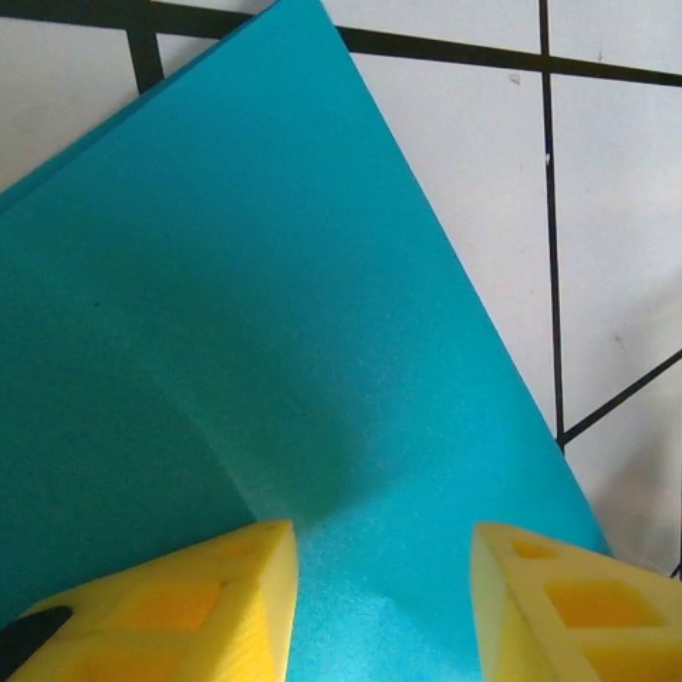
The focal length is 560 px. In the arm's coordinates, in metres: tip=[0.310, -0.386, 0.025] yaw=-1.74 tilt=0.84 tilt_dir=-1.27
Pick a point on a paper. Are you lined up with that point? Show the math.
Paper: at (276, 355)
Where the gripper would land if lowered straight down: (336, 527)
Error right in the image ≈ -0.012 m
Error up in the image ≈ 0.033 m
Image right, in the arm's axes = (cos(yaw), sin(yaw)) = (cos(-1.74), sin(-1.74)) = (-0.168, -0.986)
Image up, in the arm's axes = (-sin(yaw), cos(yaw)) = (0.986, -0.168)
Move = error right × image right + error up × image up = -0.012 × (-0.168, -0.986) + 0.033 × (0.986, -0.168) = (0.035, 0.006) m
Goal = tip + move = (0.310, -0.386) + (0.035, 0.006) = (0.345, -0.380) m
Length of the move = √(0.035² + 0.006²) = 0.036 m
Lined up (within 0.02 m)? 0.036 ≥ 0.02, so no
